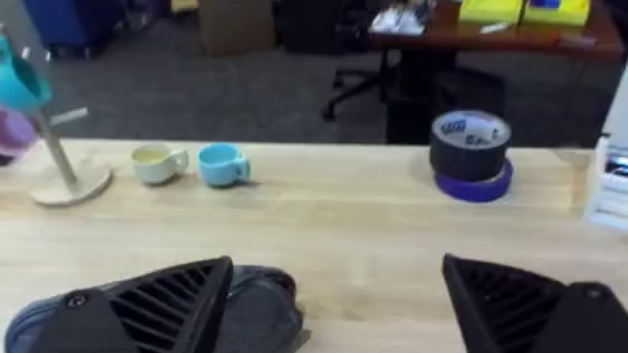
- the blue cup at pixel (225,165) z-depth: 59 centimeters.
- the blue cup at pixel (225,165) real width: 6 centimeters.
